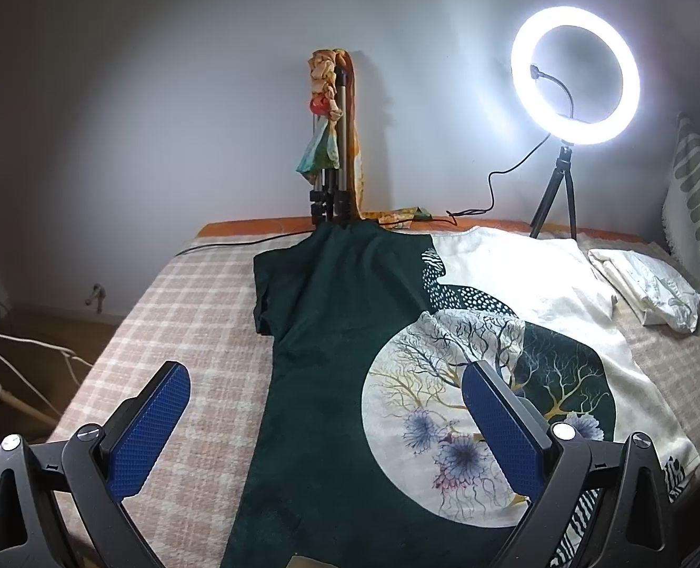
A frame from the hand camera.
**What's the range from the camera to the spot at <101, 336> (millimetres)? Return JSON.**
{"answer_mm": 757}

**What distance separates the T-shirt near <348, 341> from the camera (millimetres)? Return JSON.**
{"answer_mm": 350}

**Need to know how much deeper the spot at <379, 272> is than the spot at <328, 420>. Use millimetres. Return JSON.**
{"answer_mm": 187}

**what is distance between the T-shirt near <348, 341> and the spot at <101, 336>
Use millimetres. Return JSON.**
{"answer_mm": 851}

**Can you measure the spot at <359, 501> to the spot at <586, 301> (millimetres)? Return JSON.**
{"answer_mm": 398}

